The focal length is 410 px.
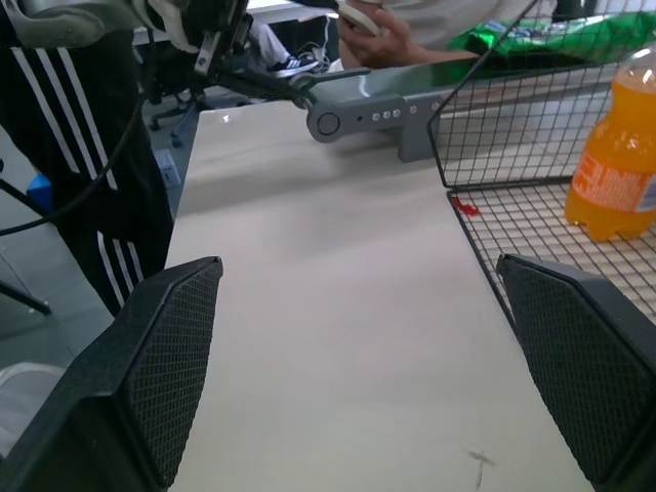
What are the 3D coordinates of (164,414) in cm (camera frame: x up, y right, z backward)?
(-2.8, -2.7, -6.6)

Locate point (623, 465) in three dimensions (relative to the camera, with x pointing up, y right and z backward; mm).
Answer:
(-34, 46, -62)

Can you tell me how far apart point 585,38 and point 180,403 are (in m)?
0.48

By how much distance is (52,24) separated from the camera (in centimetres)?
34.6

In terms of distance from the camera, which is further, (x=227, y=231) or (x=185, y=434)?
(x=227, y=231)

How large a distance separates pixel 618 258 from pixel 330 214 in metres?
0.22

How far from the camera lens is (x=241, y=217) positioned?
369 mm

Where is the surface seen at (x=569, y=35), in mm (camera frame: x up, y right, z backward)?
(208, 240, -397)

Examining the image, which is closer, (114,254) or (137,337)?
(137,337)

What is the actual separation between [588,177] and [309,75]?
0.953 feet

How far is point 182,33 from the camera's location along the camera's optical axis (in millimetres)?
332

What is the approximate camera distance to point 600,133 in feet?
0.94

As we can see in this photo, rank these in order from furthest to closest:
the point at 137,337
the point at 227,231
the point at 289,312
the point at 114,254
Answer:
the point at 114,254 → the point at 227,231 → the point at 289,312 → the point at 137,337

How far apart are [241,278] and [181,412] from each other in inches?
9.28

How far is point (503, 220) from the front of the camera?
33.8cm

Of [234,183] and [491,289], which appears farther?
[234,183]

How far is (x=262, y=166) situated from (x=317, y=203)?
9.8 centimetres

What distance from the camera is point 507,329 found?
0.25 meters

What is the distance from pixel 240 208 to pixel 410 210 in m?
0.16

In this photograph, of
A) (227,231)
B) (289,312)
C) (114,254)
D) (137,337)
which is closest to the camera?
(137,337)

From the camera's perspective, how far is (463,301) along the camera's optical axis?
0.27 metres

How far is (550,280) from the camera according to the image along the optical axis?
0.08 meters

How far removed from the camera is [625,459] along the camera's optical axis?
6.2cm
